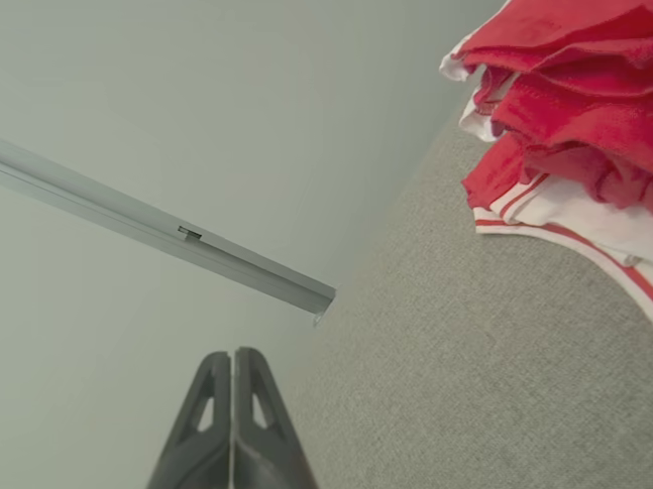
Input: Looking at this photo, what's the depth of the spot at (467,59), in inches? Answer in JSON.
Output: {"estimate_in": 9.1}
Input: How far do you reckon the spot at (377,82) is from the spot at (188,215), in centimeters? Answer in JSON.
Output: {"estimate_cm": 30.8}
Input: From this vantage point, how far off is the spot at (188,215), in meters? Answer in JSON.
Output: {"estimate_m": 0.717}
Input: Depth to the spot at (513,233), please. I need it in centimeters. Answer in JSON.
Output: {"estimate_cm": 28.2}
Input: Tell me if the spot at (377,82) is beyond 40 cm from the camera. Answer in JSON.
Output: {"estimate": true}
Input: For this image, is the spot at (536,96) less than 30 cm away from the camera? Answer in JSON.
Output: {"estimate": true}
